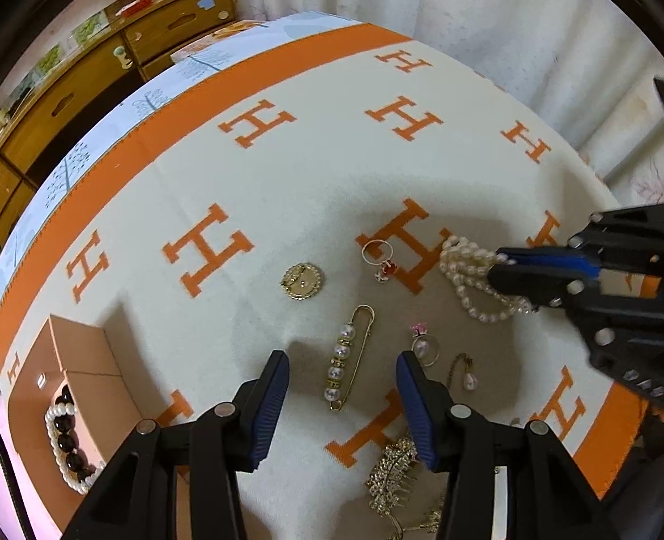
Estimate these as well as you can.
What distance is point x=207, y=219 from the camera at?

approximately 156 mm

Locate a round gold brooch and estimate the distance from the camera (millimetres). (Use "N/A" if it's out of view.)

x=301, y=281, 139 mm

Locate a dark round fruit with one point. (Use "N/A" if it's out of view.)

N/A

distance camera the pearl drop earring
(Use "N/A" if it's out of view.)

approximately 125 mm

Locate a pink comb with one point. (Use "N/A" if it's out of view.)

N/A

Which sits closer to the camera, point x=152, y=280 or point x=496, y=85, in this frame?

point x=152, y=280

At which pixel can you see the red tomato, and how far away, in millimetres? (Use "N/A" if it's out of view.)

N/A

